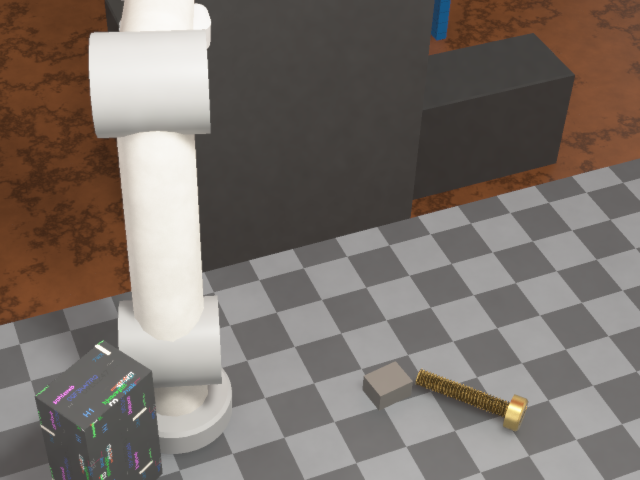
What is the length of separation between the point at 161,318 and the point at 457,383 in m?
0.351

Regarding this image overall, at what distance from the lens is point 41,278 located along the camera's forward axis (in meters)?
2.518

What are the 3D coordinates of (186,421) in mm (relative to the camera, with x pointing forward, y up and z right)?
(1222, -191, -141)

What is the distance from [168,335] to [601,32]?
2.461m

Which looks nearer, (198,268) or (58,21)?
(198,268)

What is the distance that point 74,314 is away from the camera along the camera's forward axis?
54.24 inches

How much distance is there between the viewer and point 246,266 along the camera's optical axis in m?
1.447

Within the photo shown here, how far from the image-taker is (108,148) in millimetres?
2856

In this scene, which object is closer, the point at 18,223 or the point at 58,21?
the point at 18,223

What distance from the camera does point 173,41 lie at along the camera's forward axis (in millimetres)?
1005

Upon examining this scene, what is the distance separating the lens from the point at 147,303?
1.133m

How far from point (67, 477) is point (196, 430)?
0.146 m

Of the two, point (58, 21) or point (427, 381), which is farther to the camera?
point (58, 21)

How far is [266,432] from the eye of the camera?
125.8 centimetres

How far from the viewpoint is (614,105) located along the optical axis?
305.2 cm

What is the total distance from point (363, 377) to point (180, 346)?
23.6cm

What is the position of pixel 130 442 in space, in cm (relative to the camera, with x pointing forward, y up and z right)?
(112.8, -19.7, -18.5)
